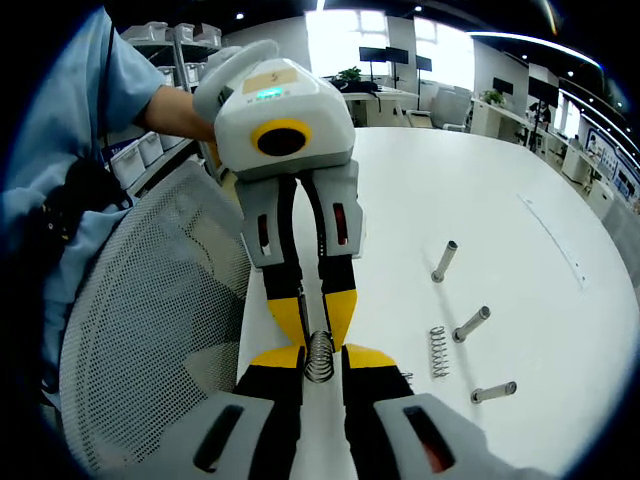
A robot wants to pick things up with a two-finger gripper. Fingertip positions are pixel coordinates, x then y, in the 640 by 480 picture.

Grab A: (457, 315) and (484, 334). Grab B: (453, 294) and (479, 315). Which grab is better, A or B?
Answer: A

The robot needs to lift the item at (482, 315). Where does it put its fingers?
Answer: [[461, 351], [478, 302]]

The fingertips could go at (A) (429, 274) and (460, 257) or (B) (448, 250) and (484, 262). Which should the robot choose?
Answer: A

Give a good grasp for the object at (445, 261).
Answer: [[423, 256], [464, 269]]

